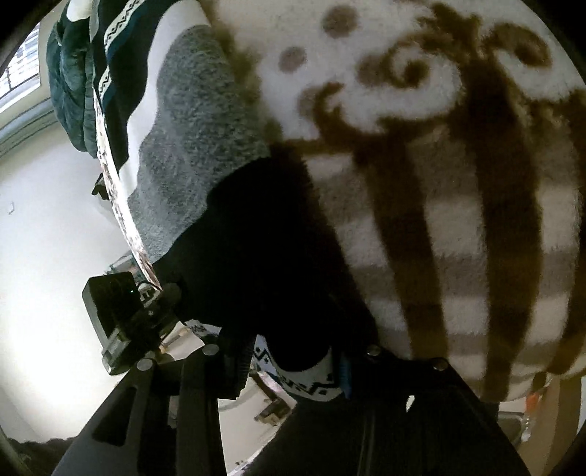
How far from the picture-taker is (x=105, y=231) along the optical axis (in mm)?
1395

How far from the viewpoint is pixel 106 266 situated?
137.0 cm

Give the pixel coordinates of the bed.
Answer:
(458, 220)
